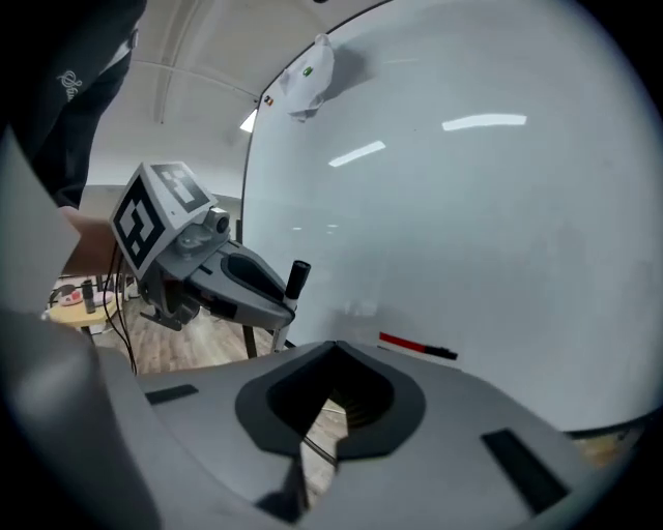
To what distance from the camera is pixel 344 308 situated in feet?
0.715

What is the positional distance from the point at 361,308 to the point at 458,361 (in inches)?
5.15

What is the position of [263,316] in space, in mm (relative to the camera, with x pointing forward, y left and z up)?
(129, 63, -47)

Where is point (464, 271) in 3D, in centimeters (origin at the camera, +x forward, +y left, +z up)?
(12.2, -12.3, -0.7)

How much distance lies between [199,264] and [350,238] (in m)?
0.170

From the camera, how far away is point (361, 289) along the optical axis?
7.83 inches

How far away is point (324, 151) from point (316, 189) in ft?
0.219

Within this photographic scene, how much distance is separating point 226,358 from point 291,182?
1663 millimetres

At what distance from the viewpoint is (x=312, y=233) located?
0.251 metres

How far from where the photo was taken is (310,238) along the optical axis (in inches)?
10.04

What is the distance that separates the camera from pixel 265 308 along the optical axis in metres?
0.130

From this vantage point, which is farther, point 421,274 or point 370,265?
point 370,265

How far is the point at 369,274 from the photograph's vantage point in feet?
0.623

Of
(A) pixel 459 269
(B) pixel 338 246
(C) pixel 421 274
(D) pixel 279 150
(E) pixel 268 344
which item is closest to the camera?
(A) pixel 459 269

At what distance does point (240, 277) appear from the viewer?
17.0 centimetres

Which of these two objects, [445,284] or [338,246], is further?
[338,246]

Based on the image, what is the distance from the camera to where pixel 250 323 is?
12.7 centimetres
